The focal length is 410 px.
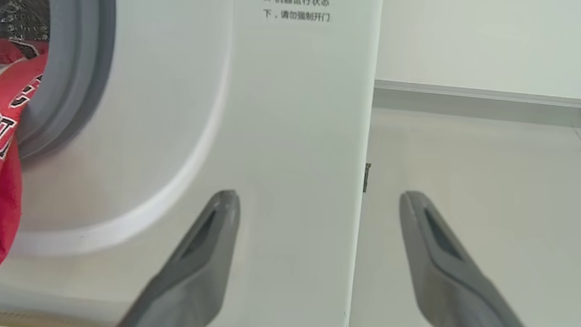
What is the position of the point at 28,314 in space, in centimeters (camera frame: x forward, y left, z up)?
(38.1, 24.2, -14.0)

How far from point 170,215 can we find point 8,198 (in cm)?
9.4

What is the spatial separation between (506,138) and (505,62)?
14.9 cm

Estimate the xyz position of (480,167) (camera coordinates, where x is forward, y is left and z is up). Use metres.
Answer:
(0.739, -0.346, -0.007)

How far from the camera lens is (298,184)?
22.5 cm

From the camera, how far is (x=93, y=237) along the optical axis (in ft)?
0.987

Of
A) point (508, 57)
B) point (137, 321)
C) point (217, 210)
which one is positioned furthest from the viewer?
point (508, 57)

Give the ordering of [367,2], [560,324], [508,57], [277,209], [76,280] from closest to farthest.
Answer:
[367,2] → [277,209] → [76,280] → [560,324] → [508,57]

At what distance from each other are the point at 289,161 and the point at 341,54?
65 millimetres

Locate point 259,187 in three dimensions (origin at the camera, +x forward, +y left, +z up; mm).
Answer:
(231, 17, -13)

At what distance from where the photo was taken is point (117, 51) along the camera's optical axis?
0.698 feet

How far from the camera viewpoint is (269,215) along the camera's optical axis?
24.5cm

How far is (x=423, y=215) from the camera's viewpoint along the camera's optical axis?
91 mm

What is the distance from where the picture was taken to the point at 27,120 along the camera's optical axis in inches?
9.75

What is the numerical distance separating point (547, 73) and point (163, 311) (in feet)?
2.894

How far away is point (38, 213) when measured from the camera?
1.015 ft

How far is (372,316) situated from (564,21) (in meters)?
0.602

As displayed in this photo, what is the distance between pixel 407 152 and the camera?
2.559 ft

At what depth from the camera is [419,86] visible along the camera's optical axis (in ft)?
2.737

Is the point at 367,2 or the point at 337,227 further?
the point at 337,227

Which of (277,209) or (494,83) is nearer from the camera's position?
(277,209)

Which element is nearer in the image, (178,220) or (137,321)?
(137,321)

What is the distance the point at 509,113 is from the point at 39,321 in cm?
89.9
